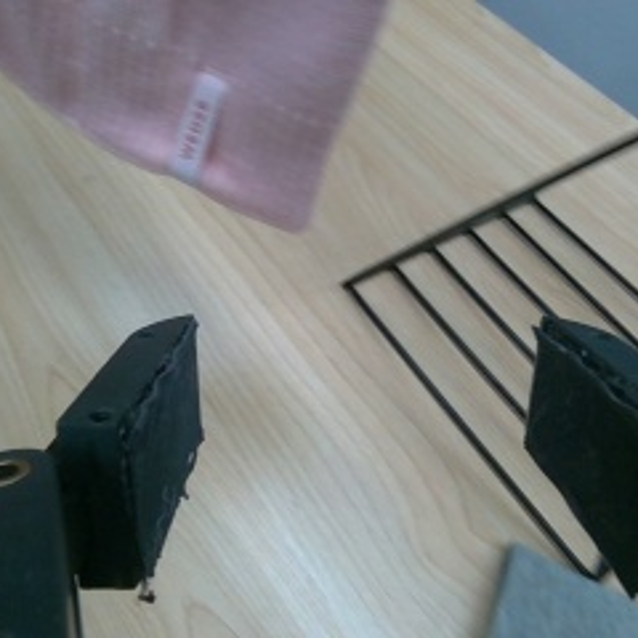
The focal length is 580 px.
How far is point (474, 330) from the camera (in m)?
0.326
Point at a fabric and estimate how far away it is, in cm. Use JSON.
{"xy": [118, 59], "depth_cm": 18.1}
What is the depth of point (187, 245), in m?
0.333
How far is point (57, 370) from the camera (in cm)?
28.1
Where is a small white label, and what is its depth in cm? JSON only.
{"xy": [200, 112], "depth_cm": 18.7}
